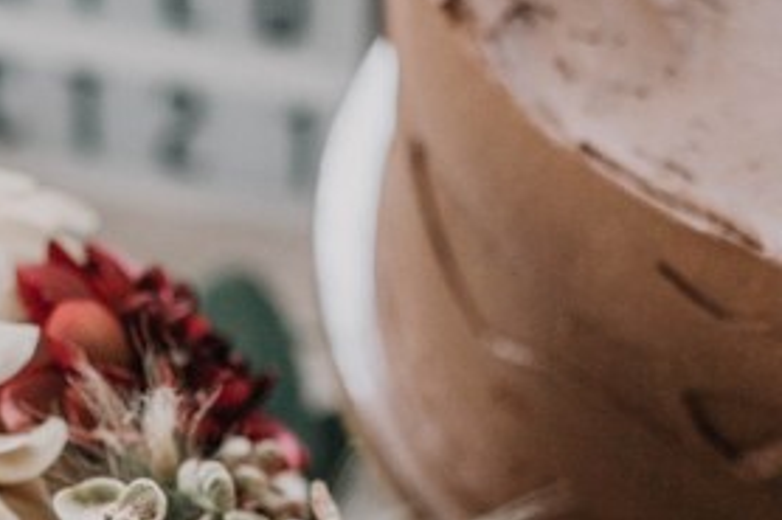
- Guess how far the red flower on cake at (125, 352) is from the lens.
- 0.647 m
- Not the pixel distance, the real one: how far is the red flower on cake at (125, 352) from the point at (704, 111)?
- 0.148 m
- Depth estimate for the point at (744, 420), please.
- 0.683 m
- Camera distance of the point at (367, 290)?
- 0.845 m
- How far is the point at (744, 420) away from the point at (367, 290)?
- 0.186 m
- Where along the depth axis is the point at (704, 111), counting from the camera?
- 0.683 m
